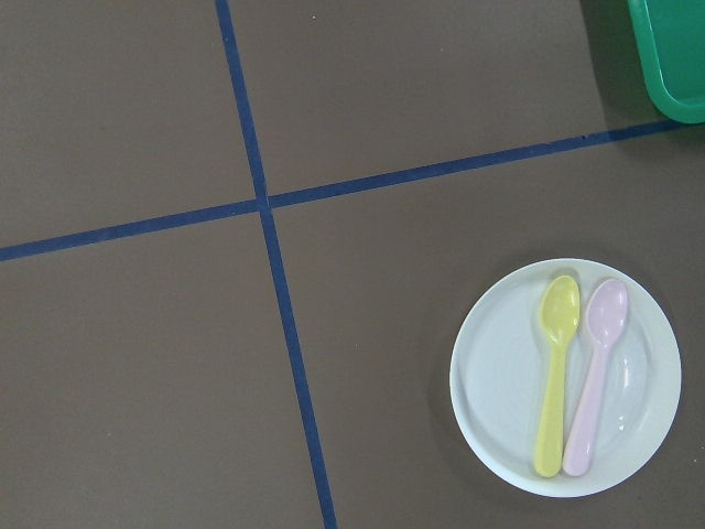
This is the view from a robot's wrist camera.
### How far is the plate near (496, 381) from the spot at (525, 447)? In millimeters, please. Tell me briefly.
I get 59 mm.

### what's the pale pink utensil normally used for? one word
eating

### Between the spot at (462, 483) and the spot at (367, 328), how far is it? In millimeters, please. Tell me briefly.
It's about 147 mm.

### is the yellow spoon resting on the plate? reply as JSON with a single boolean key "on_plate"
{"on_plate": true}

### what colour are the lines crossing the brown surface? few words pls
dark blue

